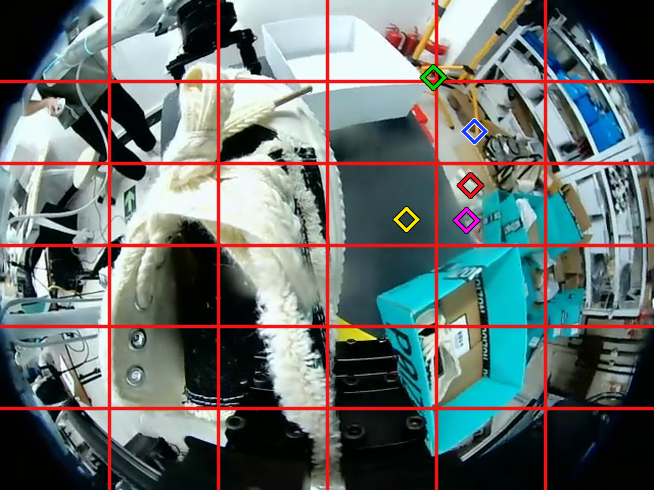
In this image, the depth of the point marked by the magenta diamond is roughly 1.3 meters.
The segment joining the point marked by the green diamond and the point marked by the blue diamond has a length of 0.7 meters.
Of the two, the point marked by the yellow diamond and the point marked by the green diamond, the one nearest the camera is the point marked by the yellow diamond.
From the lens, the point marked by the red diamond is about 1.3 meters away.
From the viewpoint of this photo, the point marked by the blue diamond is 1.4 meters away.
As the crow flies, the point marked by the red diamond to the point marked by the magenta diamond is 0.3 meters.
